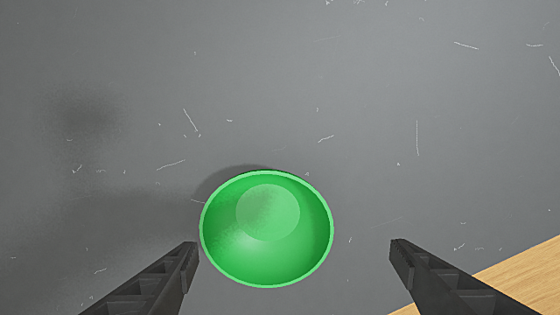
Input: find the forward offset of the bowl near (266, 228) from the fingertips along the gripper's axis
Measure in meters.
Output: 0.142 meters.
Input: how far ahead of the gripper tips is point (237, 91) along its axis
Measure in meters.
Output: About 0.141 meters, forward only.
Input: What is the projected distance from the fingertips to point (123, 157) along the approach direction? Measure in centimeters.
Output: Around 14.5 centimeters to go.
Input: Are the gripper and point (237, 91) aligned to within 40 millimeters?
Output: No.
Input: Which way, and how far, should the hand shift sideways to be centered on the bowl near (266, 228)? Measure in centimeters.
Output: That's 1.9 centimeters to the left.
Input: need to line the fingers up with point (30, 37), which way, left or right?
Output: The answer is left.
